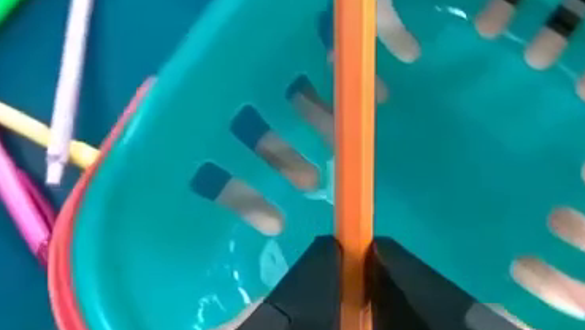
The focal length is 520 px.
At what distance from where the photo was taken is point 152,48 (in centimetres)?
27.5

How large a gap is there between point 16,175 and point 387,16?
0.657 feet

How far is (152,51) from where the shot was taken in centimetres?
27.4

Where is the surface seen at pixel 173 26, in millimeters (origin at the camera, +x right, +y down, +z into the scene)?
(-63, -73, 276)

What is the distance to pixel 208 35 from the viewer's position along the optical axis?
0.514 ft

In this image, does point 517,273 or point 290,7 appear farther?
point 517,273

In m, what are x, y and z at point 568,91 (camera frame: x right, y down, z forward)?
(0.126, -0.034, 0.230)

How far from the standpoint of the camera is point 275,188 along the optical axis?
0.799ft

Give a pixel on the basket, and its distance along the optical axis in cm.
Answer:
(509, 170), 22.8 cm

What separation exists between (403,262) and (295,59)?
0.429ft

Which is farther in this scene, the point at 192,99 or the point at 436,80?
the point at 436,80

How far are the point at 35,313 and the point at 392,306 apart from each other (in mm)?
229

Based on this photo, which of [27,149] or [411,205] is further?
[27,149]

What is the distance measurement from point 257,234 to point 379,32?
113 mm

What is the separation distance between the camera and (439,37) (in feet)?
0.813

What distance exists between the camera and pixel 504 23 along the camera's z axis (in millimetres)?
242

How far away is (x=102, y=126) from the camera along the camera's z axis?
0.884 feet

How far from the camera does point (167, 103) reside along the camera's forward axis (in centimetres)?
15.7
